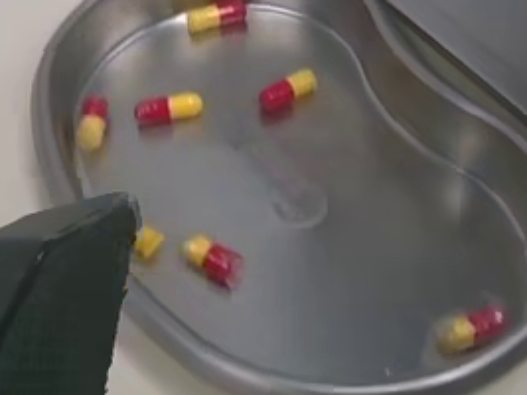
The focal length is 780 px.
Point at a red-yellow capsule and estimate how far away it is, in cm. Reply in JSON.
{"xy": [279, 95], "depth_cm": 24.7}
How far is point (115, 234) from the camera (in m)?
0.094
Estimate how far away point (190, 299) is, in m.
0.199
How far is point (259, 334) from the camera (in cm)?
19.1
